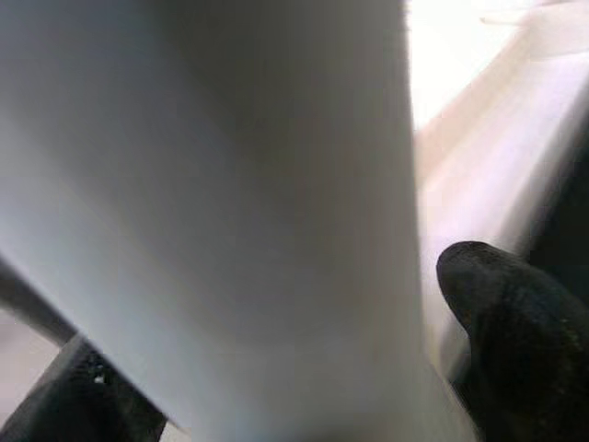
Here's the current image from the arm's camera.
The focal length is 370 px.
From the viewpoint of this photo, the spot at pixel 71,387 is 6.4 centimetres away.
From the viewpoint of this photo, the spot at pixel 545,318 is 6.7 centimetres away.
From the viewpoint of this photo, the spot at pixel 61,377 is 6.4 centimetres away.
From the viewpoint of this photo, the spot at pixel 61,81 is 7.4 centimetres away.
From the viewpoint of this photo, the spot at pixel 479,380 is 6.6 centimetres away.
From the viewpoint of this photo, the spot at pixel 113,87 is 6.9 centimetres away.
